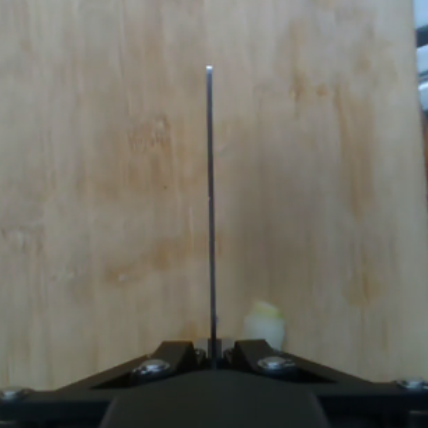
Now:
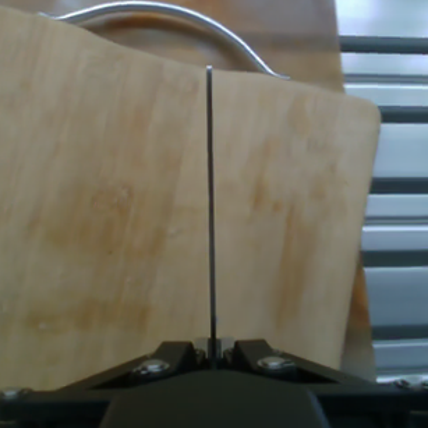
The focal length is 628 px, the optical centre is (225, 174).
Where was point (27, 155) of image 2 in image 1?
[51, 116]
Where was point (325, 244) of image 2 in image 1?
[383, 115]
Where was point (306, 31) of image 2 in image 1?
out of view
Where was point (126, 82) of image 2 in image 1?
[125, 9]
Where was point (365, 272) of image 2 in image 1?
out of view
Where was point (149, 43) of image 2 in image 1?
out of view
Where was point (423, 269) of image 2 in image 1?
out of view
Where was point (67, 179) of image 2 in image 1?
[98, 127]
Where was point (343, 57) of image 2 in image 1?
out of view
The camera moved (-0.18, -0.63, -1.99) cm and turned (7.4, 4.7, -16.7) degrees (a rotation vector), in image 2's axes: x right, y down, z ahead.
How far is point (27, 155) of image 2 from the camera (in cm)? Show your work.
Same point in image 1: (51, 116)
Lens distortion: small
With the camera's turn undone = (51, 116) rotated by (-7.4, -4.7, 16.7) degrees = (9, 140)
Disparity in x = 9 - 27 = -18 px
Pixels from centre = 9 - 225 = -216 px
Depth = (focal length × move right - pixels from centre × move ahead) / disparity = (628 × (-0.18) - (-216) × (-1.99)) / (-18) = (-113.04 - 429.84) / (-18) = -542.88 / (-18) = 30.2 cm
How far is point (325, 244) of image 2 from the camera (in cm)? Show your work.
Same point in image 1: (383, 115)
Lens distortion: small
With the camera's turn undone = (383, 115) rotated by (-7.4, -4.7, 16.7) degrees = (328, 235)
Disparity in y = 235 - 244 = -9 px, too small to triangulate
Depth ≈ 31.9 cm
